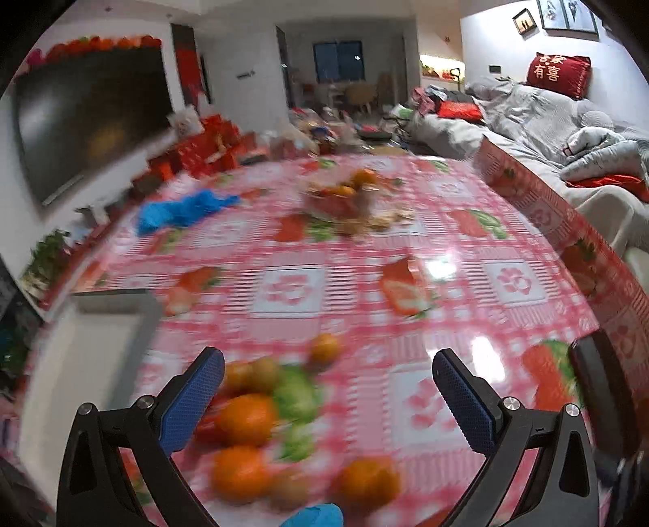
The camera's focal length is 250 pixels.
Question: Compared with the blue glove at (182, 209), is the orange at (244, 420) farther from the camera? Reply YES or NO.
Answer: NO

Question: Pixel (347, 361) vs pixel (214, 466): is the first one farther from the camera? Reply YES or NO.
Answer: YES

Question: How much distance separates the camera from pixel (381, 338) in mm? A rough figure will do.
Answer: 204 mm

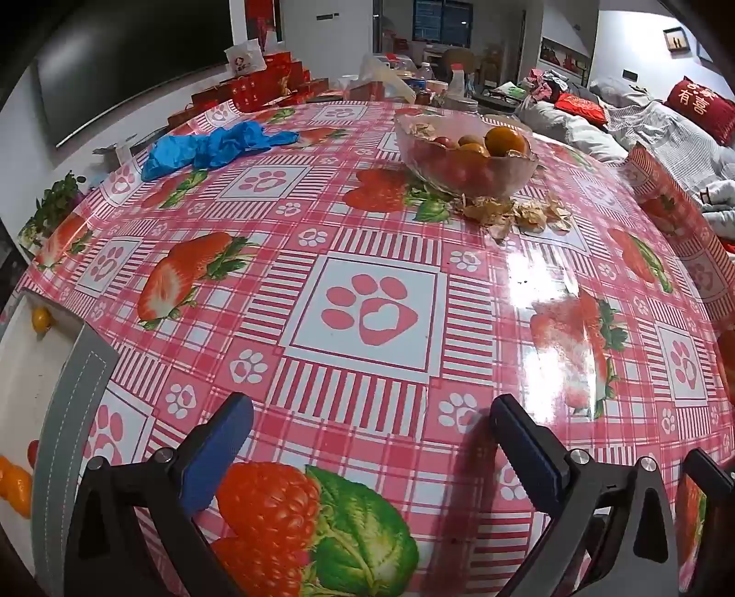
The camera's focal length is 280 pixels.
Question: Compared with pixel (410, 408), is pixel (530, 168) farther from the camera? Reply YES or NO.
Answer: YES

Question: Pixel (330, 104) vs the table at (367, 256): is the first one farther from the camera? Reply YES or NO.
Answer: YES

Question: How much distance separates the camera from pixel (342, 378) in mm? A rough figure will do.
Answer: 123 mm

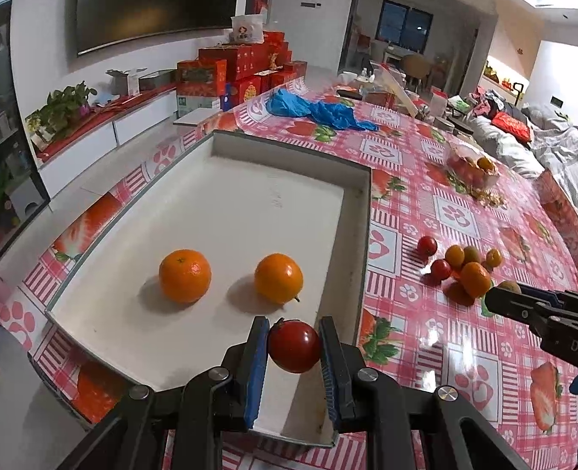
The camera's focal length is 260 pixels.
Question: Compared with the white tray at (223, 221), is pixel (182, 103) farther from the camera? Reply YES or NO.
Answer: YES

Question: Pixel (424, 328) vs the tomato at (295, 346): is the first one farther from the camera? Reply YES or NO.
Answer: YES

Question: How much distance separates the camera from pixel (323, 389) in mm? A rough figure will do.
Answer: 153 mm

